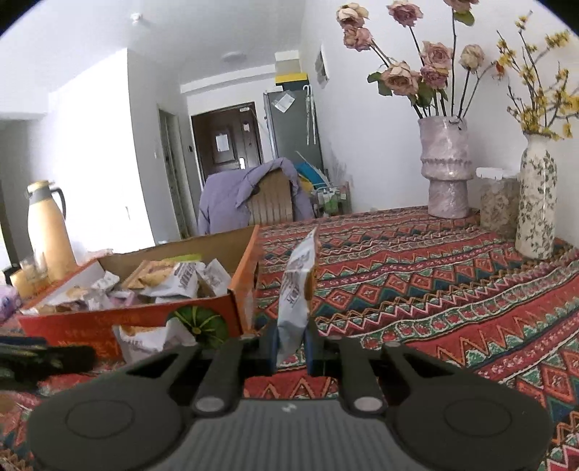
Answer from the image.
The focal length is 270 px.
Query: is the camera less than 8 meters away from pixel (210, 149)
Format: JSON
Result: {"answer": true}
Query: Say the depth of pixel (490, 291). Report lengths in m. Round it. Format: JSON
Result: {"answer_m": 0.25}
